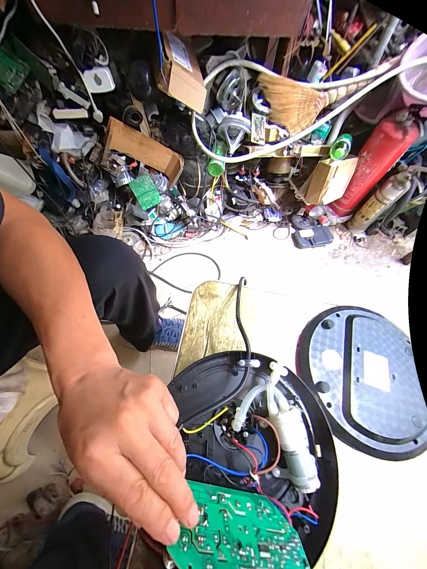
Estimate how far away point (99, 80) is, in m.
0.675
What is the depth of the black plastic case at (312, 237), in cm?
103.5
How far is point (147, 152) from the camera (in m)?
0.824
